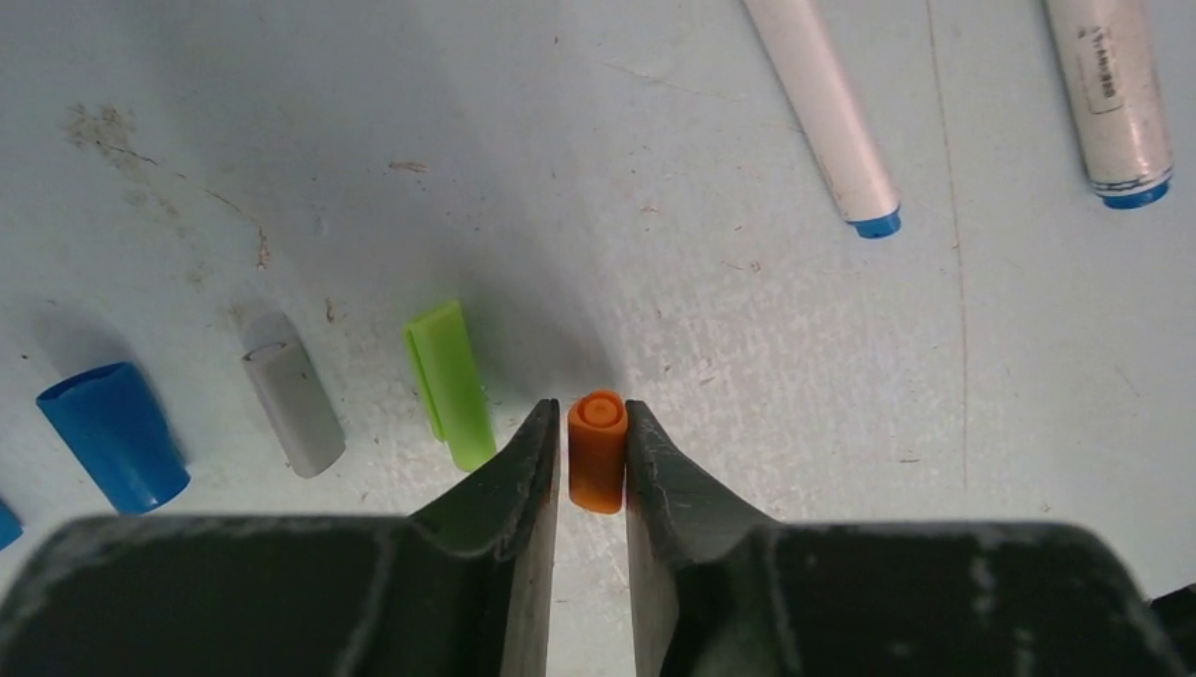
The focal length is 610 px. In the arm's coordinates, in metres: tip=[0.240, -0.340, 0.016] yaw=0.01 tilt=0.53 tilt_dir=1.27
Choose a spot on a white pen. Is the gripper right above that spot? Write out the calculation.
White pen: at (869, 203)
Where the gripper would land: (592, 411)
Offset right in the picture: about 0.063 m
Offset up in the picture: about 0.049 m
Picture right, in the arm's axes = (cos(yaw), sin(yaw)) = (cos(0.01), sin(0.01)) = (1.000, 0.010)
Picture up, in the arm's axes = (-sin(yaw), cos(yaw)) = (-0.010, 1.000)
Move = offset right * picture right + offset up * picture up = 0.063 * (1.000, 0.010) + 0.049 * (-0.010, 1.000) = (0.063, 0.050) m
Target = tip + move = (0.240, -0.340) + (0.063, 0.050) = (0.303, -0.290) m
Distance to move = sqrt(0.063^2 + 0.050^2) = 0.080 m
Lined up (within 0.02 m)? 0.080 >= 0.02, so no
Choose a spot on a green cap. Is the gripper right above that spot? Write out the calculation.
Green cap: at (437, 351)
Where the gripper would land: (592, 411)
Offset right in the picture: about -0.035 m
Offset up in the picture: about 0.019 m
Picture right, in the arm's axes = (cos(yaw), sin(yaw)) = (cos(0.01), sin(0.01)) = (1.000, 0.010)
Picture up, in the arm's axes = (-sin(yaw), cos(yaw)) = (-0.010, 1.000)
Move = offset right * picture right + offset up * picture up = -0.035 * (1.000, 0.010) + 0.019 * (-0.010, 1.000) = (-0.035, 0.019) m
Target = tip + move = (0.240, -0.340) + (-0.035, 0.019) = (0.205, -0.321) m
Distance to move = sqrt((-0.035)^2 + 0.019^2) = 0.040 m
Lined up (within 0.02 m)? 0.040 >= 0.02, so no
